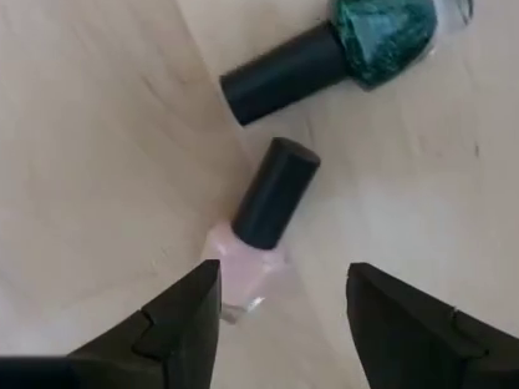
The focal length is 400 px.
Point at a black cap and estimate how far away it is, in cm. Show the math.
Location: (303, 66)
Endpoints: (229, 103), (341, 47)
Size in the image = √((341 − 229)² + (103 − 47)²) = 125 px
Physical size ≈ 3.2 cm
Depth = focal length × physical size / size in the image = 400 × 3.2 / 125 = 10.2 cm
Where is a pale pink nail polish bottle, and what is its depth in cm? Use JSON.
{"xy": [291, 175], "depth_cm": 11.1}
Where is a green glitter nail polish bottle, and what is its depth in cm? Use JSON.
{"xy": [391, 15], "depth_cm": 9.8}
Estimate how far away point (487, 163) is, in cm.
12.3
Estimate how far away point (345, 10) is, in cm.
9.9
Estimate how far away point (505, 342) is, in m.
0.063
